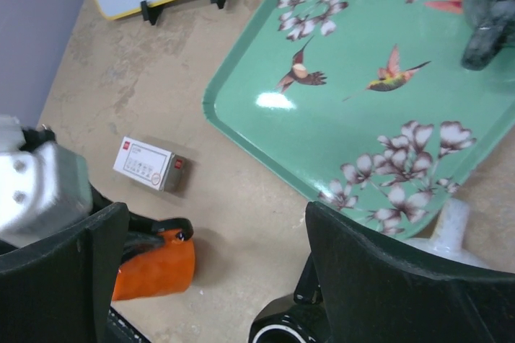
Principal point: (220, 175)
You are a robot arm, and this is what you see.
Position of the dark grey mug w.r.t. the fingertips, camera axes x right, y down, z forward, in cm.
(19.1, -12.8, 6.7)
